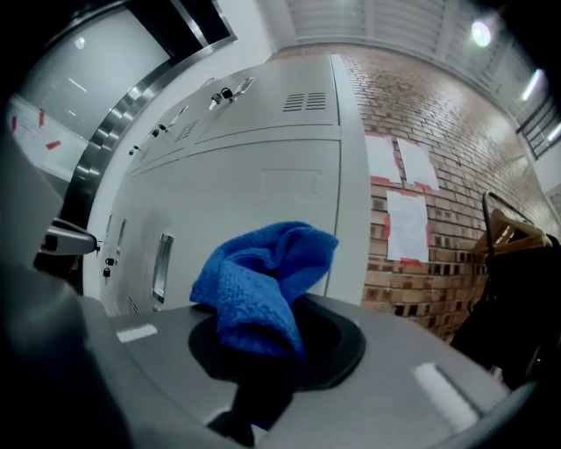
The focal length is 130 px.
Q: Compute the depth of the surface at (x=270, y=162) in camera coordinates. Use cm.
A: 14.7 cm.
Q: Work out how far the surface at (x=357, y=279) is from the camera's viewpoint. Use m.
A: 0.095 m.
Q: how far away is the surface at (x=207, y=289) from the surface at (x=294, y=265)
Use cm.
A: 6.1 cm.
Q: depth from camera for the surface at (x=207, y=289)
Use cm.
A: 6.9 cm.
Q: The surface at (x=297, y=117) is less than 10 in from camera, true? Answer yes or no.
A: Yes.
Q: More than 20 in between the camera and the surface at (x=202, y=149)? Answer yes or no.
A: No.
